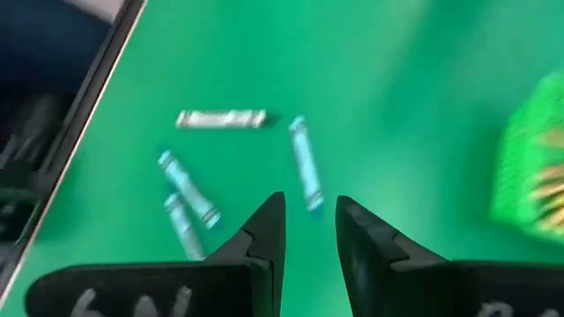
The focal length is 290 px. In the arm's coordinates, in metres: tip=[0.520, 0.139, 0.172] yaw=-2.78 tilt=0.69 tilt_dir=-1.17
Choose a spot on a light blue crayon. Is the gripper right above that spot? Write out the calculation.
Light blue crayon: pixel (305, 165)
Spot straight below the gripper: (304, 235)
Offset right in the image ≈ 0.002 m
Offset up in the image ≈ 0.059 m
Image right, in the arm's axes = (cos(yaw), sin(yaw)) = (cos(-2.78), sin(-2.78)) = (-0.935, -0.354)
Image up, in the arm's axes = (-sin(yaw), cos(yaw)) = (0.354, -0.935)
Move = offset right × image right + offset up × image up = 0.002 × (-0.935, -0.354) + 0.059 × (0.354, -0.935) = (0.019, -0.056) m
New position = tip + move = (0.520, 0.139) + (0.019, -0.056) = (0.539, 0.083) m
Distance to move = √(0.019² + (-0.056)²) = 0.059 m
Lined up (within 0.02 m)? 0.059 ≥ 0.02, so no
